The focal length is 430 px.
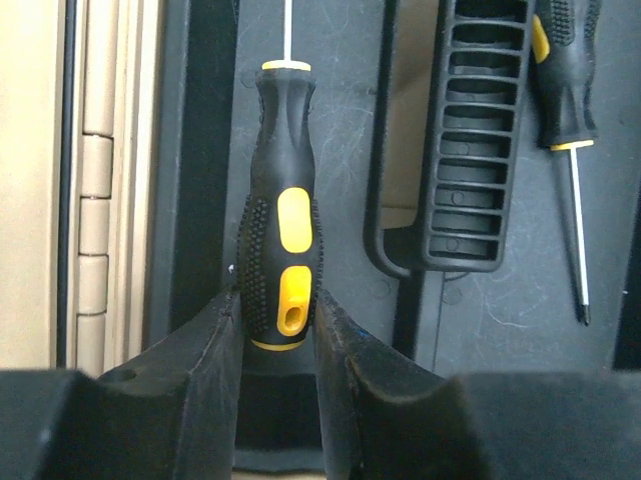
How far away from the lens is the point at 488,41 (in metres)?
0.135

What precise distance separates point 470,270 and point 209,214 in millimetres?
97

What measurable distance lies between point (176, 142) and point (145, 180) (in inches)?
0.63

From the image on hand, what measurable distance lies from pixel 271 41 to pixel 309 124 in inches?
1.49

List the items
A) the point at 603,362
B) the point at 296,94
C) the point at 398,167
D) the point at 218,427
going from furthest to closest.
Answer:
the point at 603,362, the point at 398,167, the point at 296,94, the point at 218,427

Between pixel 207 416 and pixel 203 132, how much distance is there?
112 mm

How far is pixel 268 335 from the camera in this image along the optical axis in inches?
4.95

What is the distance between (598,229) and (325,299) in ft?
0.433

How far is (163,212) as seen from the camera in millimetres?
139

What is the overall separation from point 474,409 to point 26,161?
0.138m

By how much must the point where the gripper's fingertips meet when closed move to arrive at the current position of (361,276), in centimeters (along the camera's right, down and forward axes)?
(3.2, -0.3, 4.0)

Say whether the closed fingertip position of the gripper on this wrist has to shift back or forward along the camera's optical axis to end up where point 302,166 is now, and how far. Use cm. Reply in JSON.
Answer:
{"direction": "back", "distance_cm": 2.6}

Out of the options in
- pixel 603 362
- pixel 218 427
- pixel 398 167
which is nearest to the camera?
pixel 218 427

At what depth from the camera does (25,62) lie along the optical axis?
0.391ft

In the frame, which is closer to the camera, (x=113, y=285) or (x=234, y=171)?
(x=113, y=285)

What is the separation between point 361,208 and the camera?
0.612 ft

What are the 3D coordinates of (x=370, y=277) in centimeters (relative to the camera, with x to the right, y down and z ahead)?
(2.1, 1.6, 18.9)

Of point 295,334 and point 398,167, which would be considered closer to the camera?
point 295,334

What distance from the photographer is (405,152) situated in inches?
6.54

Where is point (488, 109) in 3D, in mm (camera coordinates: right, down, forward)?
(50, -39, 133)

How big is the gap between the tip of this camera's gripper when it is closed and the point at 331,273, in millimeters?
44

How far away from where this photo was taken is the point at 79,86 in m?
0.126

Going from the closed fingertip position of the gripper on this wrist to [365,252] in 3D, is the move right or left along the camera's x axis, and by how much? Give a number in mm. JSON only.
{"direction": "right", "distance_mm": 34}

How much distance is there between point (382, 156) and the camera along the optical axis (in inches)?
6.92

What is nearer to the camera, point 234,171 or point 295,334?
point 295,334

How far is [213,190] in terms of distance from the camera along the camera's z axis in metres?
0.169

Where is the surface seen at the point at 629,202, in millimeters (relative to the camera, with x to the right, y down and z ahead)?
(127, -15, 187)
